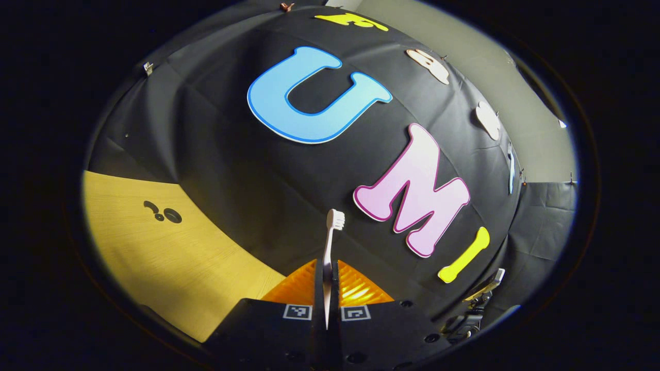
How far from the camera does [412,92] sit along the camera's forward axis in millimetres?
367

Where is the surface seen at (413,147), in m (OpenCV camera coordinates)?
(0.214, -0.121, 0.375)

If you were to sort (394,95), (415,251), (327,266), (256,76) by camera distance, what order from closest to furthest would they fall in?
(327,266) → (256,76) → (394,95) → (415,251)

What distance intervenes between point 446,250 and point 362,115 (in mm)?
545

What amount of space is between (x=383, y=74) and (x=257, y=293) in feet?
2.335

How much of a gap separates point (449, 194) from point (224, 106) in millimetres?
686

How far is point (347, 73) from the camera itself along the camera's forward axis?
336 mm

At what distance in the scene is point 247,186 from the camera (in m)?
0.349

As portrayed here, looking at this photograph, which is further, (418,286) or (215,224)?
(418,286)

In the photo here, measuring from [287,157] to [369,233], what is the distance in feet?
0.922

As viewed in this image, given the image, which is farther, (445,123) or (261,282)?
(445,123)

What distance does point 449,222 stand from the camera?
1.357 ft

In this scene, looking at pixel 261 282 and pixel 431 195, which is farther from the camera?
pixel 431 195

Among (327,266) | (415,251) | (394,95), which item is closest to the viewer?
(327,266)

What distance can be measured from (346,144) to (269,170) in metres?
0.183

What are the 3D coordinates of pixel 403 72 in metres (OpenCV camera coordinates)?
(0.236, -0.421, 0.360)

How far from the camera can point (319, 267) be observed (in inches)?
4.49

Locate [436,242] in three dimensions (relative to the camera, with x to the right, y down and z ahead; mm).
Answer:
(336, 190, 415)

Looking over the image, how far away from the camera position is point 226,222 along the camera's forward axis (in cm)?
36.3

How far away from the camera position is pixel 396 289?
42.6 centimetres

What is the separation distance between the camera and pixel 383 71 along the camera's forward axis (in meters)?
0.350

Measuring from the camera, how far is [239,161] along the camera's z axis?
0.339 metres

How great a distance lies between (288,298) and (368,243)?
0.351m
